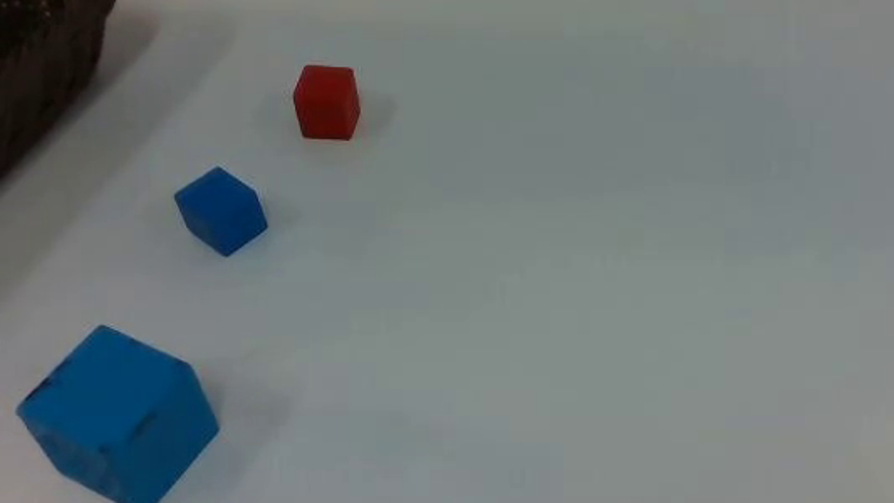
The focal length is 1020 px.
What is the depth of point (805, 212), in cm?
54.9
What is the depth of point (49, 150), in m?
0.586
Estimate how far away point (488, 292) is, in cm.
51.4
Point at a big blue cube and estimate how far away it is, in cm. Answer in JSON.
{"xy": [119, 416], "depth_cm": 40.8}
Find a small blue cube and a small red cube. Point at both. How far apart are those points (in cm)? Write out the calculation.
Small blue cube: pixel (222, 208), depth ≈ 51.7 cm
Small red cube: pixel (327, 101), depth ≈ 57.0 cm
Gap in the image plane ≈ 7.8 cm
Depth gap = 57.0 - 51.7 = 5.3 cm
Straight-line distance = √(gap in the image plane² + depth gap²) = √(7.8² + 5.3²) = 9.4 cm
